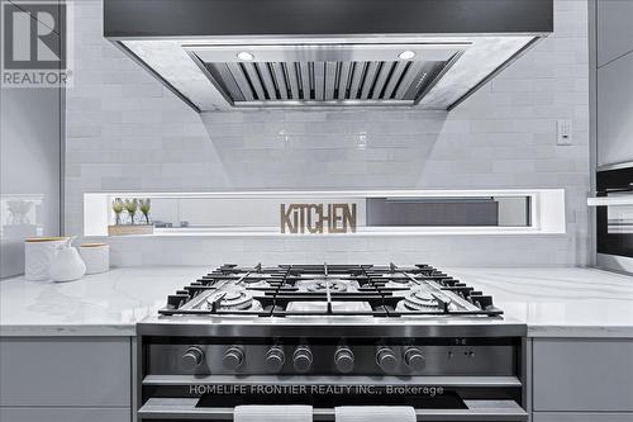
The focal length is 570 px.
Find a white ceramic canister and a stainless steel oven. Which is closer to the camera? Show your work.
White ceramic canister: at (39, 256), depth ≈ 181.9 cm
Stainless steel oven: at (327, 378), depth ≈ 129.5 cm
Comparison: 129.5 < 181.9
Closer to the camera: stainless steel oven
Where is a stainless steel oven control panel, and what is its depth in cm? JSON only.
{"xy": [329, 359], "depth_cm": 130.6}
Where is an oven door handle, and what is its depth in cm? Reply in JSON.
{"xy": [328, 413], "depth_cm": 125.3}
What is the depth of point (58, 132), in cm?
207.7
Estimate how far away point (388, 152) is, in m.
2.08
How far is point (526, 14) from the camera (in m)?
1.39
